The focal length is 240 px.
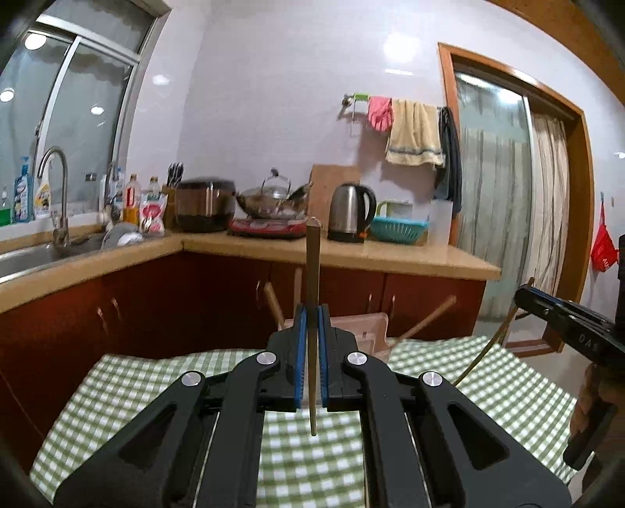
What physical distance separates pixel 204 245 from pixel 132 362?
494mm

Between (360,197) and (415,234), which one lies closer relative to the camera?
(360,197)

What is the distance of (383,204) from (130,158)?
1.369 metres

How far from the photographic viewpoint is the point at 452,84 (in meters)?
0.977

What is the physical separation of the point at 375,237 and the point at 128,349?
1080 millimetres

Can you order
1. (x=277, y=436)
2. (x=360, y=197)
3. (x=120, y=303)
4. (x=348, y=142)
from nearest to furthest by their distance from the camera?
(x=277, y=436)
(x=120, y=303)
(x=360, y=197)
(x=348, y=142)

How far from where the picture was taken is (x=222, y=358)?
467 mm

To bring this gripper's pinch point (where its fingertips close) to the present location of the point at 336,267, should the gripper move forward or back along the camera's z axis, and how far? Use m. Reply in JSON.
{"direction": "forward", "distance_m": 0.585}

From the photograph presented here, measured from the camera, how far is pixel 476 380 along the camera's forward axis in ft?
1.247

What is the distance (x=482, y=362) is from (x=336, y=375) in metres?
0.604

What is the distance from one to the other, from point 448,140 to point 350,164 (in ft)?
1.813

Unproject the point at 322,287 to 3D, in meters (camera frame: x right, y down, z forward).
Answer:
(0.032, 0.110, 0.744)

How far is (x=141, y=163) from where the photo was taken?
1070mm

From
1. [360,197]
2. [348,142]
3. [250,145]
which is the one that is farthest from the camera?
[250,145]

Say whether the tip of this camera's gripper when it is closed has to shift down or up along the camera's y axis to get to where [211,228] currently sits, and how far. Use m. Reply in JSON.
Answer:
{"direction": "up", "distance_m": 0.137}

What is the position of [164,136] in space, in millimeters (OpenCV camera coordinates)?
(-954, -742, 1202)

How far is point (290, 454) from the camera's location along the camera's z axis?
0.813ft

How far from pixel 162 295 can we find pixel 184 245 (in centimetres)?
20.1

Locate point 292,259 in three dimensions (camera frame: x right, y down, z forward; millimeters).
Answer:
(-62, 21, 732)

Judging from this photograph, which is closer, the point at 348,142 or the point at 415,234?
the point at 415,234

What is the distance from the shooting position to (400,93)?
42.17 inches

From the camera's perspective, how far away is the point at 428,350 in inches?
20.49

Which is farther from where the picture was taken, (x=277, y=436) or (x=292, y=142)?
(x=292, y=142)

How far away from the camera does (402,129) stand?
3.408ft

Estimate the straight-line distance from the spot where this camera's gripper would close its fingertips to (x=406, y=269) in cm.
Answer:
60.9

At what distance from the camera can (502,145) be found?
1209 mm

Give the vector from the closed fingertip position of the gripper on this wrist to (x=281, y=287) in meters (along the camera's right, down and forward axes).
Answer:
(-0.102, 0.080, 0.639)
